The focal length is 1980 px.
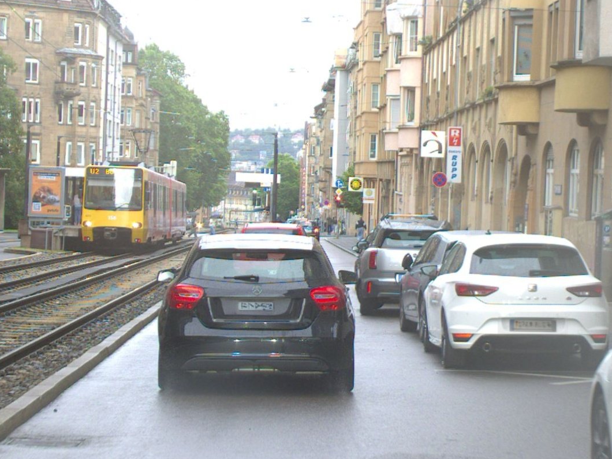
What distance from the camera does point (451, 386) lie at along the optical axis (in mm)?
18729

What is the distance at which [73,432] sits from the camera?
14157 mm

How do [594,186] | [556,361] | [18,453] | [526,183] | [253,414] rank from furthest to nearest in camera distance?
1. [526,183]
2. [594,186]
3. [556,361]
4. [253,414]
5. [18,453]

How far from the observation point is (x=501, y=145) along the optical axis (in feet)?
202

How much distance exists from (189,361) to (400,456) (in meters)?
4.09

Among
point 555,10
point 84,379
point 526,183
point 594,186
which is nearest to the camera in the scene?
point 84,379

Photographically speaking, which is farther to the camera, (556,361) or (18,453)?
(556,361)

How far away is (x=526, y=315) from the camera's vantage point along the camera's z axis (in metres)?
20.4

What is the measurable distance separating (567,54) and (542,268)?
28392 mm

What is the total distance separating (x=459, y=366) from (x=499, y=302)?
2.85ft

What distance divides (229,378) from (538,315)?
442cm

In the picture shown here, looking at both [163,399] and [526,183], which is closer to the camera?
[163,399]

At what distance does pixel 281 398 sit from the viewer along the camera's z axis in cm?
1719

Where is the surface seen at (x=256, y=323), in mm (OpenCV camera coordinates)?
(-421, 794, 16838)

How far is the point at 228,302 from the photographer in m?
17.0

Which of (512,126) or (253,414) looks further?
(512,126)

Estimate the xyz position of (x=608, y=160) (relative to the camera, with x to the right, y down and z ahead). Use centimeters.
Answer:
(631, -142, 4131)

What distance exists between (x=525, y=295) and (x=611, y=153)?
21244mm

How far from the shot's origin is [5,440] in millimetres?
13153

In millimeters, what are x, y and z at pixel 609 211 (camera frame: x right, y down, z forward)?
(6319, -374, 41254)

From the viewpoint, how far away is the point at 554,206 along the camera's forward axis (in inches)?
1939

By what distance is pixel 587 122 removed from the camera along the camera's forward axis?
145 feet

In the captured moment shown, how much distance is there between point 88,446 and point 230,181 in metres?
4.02
